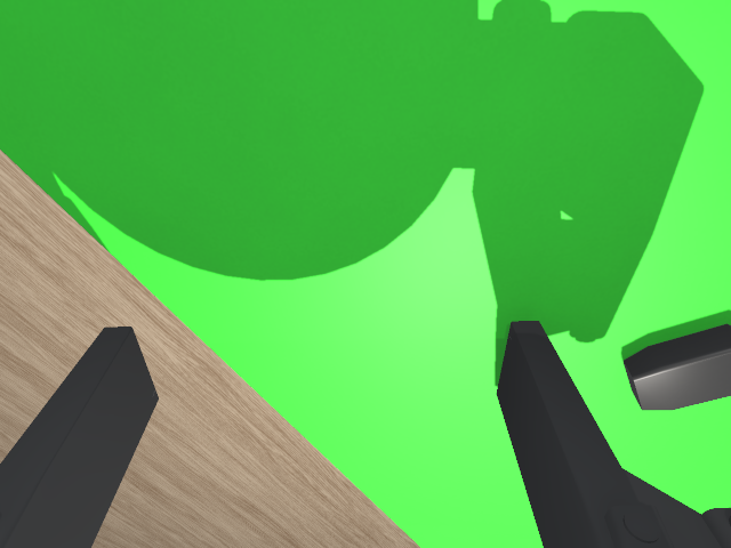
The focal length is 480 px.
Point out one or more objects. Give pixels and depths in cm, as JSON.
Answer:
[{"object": "USB stick", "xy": [682, 370], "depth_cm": 10.3}]

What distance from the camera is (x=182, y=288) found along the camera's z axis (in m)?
0.110

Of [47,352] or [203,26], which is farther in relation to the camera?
[47,352]

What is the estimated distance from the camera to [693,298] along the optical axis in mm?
103

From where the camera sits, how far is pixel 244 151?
3.59 inches

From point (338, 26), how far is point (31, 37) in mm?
53

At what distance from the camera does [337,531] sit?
5.221 feet

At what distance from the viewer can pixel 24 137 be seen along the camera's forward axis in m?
0.092

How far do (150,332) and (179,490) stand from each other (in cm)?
65.8

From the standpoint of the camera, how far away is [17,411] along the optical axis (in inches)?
53.34

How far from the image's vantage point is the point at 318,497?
149.0 cm

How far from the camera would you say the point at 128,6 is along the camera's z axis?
79 millimetres

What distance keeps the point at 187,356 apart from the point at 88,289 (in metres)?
0.275

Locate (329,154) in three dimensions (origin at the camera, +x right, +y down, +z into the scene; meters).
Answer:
(-0.007, -0.023, 0.090)

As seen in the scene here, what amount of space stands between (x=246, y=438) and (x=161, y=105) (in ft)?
4.580

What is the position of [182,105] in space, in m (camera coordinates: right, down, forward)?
(-0.033, -0.031, 0.087)

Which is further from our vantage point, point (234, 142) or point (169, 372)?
point (169, 372)

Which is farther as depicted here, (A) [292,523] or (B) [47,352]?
(A) [292,523]
